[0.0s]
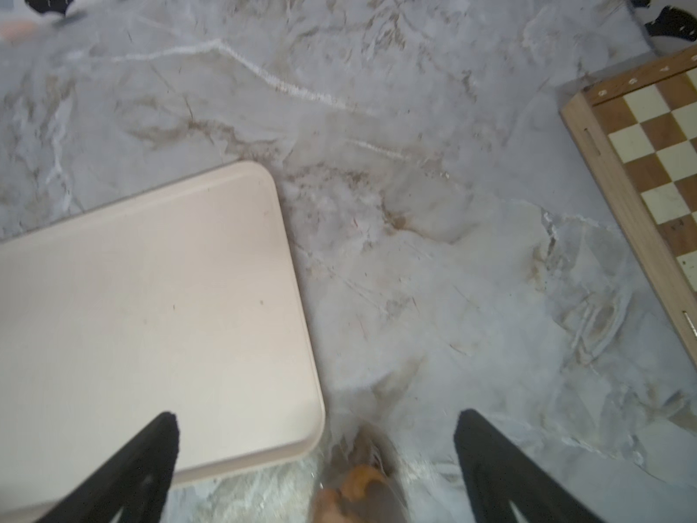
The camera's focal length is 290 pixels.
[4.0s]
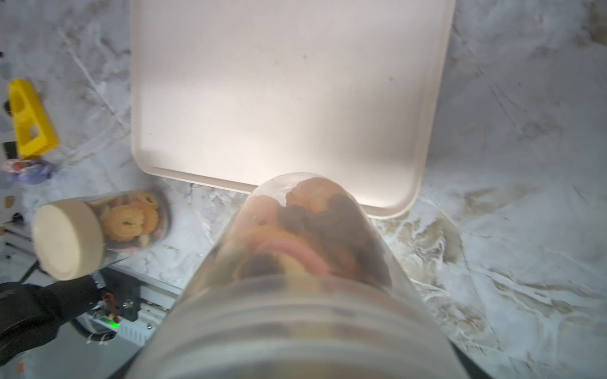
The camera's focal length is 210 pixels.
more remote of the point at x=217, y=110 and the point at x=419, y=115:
point at x=217, y=110
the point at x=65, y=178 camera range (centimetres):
39.1
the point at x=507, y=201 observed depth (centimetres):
19.4
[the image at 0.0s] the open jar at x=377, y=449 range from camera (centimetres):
26.0
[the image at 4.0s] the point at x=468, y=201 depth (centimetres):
20.4
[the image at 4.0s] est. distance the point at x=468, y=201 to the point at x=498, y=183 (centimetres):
2.8
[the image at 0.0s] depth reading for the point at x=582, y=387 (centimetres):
26.2
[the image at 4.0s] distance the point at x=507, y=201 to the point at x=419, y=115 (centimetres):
10.8
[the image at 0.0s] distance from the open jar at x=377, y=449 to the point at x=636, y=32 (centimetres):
43.7
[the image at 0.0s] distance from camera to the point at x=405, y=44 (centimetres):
31.9
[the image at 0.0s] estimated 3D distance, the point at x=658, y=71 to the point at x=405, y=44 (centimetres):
21.3
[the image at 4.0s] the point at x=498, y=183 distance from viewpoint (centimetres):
19.5
